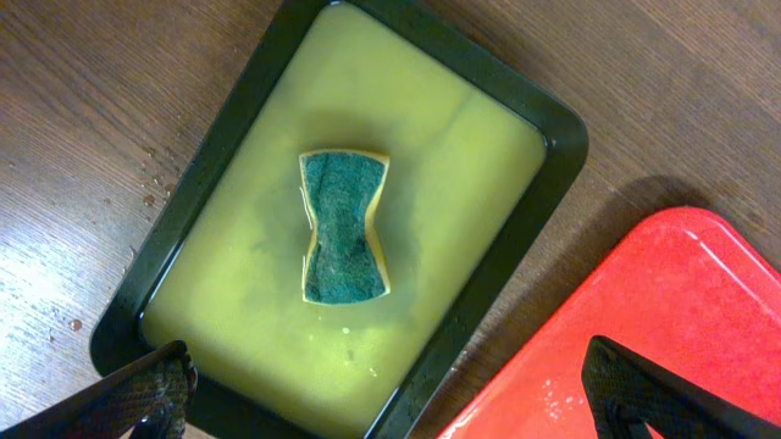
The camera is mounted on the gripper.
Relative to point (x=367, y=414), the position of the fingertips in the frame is higher.
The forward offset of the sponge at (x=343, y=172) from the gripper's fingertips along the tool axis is 14.8 cm.
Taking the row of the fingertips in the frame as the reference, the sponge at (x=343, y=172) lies above it.
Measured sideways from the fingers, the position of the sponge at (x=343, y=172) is 2.7 cm left.
